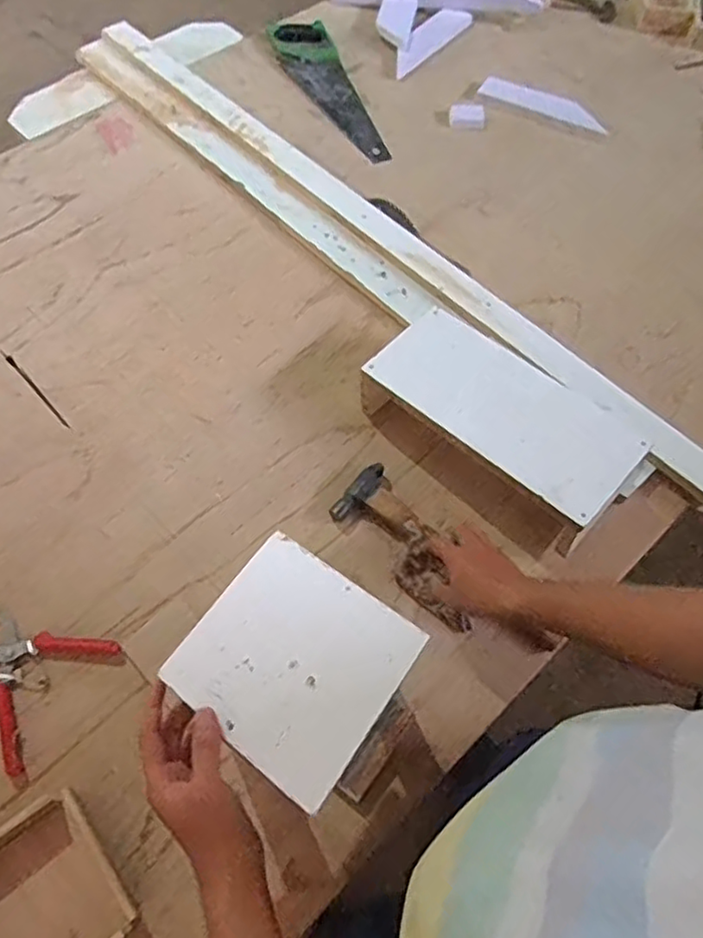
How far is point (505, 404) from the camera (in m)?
0.75
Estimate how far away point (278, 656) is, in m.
0.50
